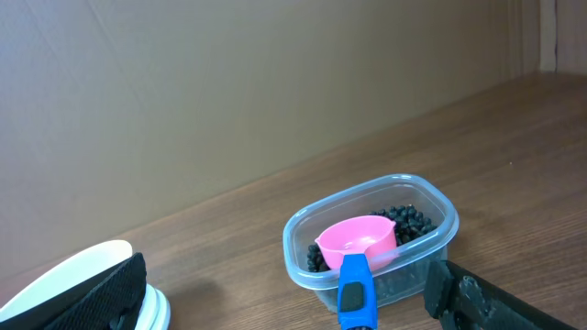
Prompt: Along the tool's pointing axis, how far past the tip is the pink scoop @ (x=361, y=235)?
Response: 0.166 m

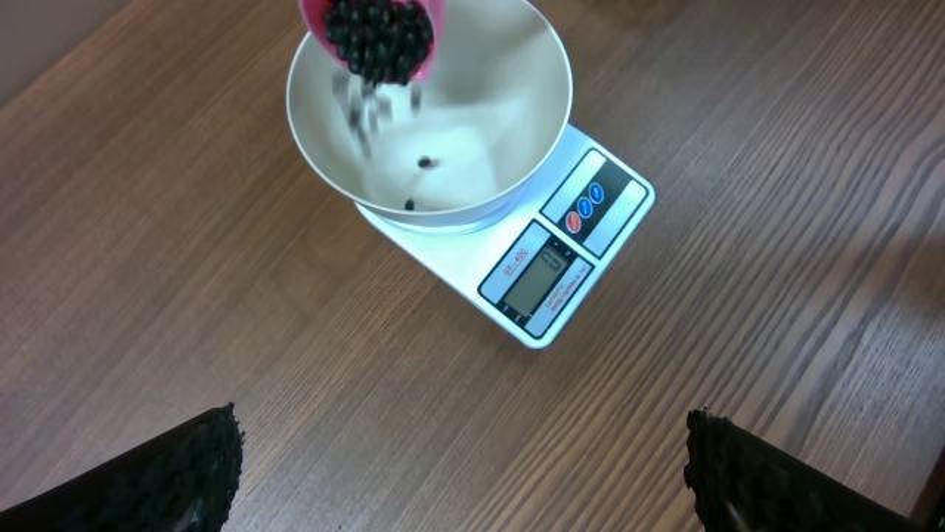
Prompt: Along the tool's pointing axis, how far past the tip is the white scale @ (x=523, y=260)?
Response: 0.233 m

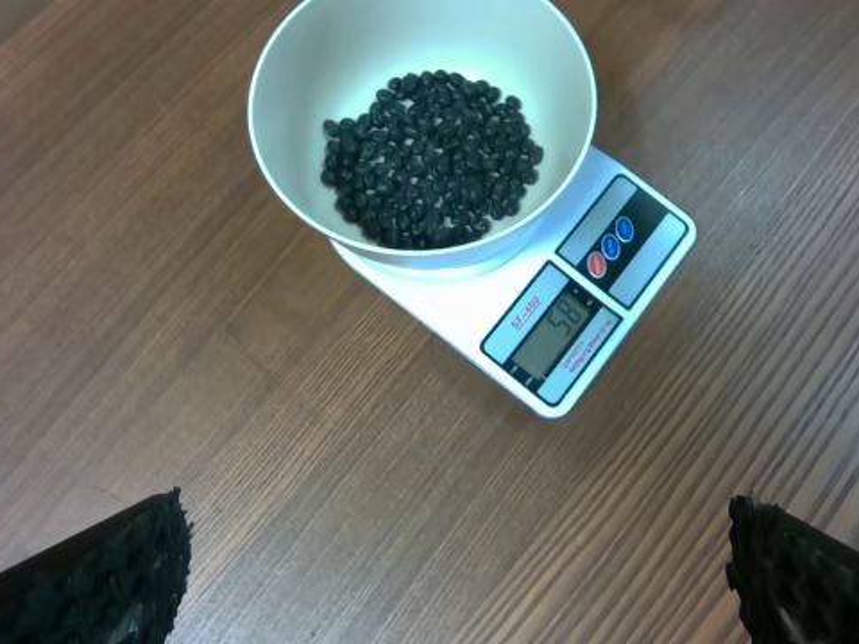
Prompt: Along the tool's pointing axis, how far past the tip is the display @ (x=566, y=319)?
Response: 0.232 m

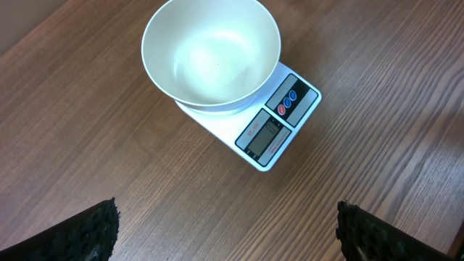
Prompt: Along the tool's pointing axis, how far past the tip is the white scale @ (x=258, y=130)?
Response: 0.232 m

